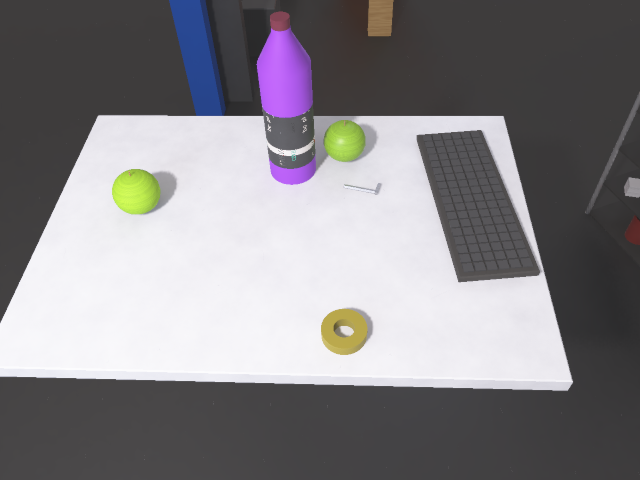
distance between the bottle at (287,104) and the keyboard at (475,208) ... 36.9 cm
distance between the spot at pixel (299,150) and the spot at pixel (624,257) ... 137.4 cm
distance between the spot at pixel (480,179) and the spot at pixel (307,118) ... 33.5 cm
distance between the spot at pixel (322,92) and the spot at pixel (306,74) ... 167.2 cm
camera-to-bottle at (287,104) distance ... 95.6 cm
the spot at pixel (322,92) depth from viewpoint ... 256.3 cm
the keyboard at (475,208) observed depth ... 101.5 cm
